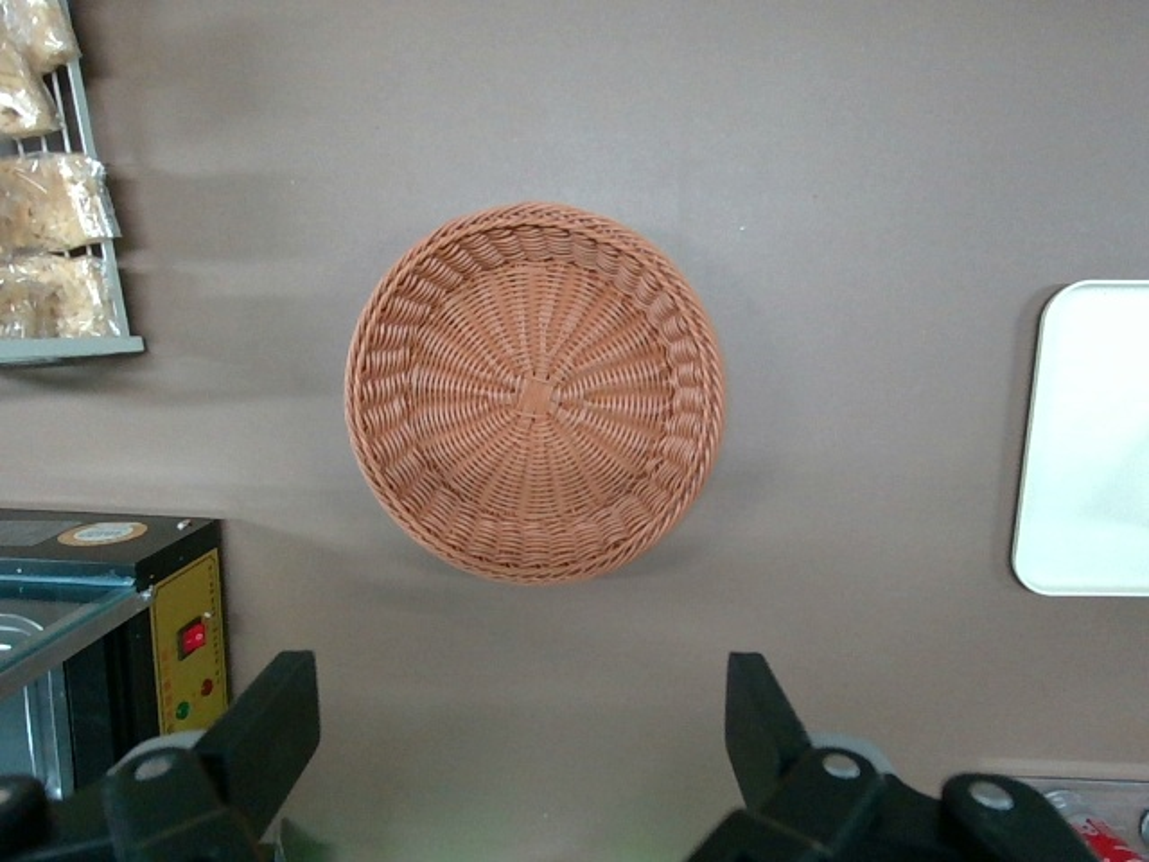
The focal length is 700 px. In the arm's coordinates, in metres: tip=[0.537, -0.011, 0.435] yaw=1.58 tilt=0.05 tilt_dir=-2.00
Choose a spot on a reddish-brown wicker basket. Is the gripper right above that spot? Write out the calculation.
Reddish-brown wicker basket: pixel (535, 394)
Going straight down, the gripper lands at: (584, 429)
Error right in the image ≈ -0.040 m
Error up in the image ≈ 0.030 m
Image right, in the arm's axes = (cos(yaw), sin(yaw)) = (cos(1.58), sin(1.58)) = (-0.009, 1.000)
Image up, in the arm's axes = (-sin(yaw), cos(yaw)) = (-1.000, -0.009)
Move = error right × image right + error up × image up = -0.040 × (-0.009, 1.000) + 0.030 × (-1.000, -0.009) = (-0.030, -0.040) m
Goal = tip + move = (0.537, -0.011) + (-0.030, -0.040) = (0.507, -0.051) m
Distance to move = √((-0.030)² + (-0.040)²) = 0.050 m
Lined up (within 0.02 m)? 0.050 ≥ 0.02, so no
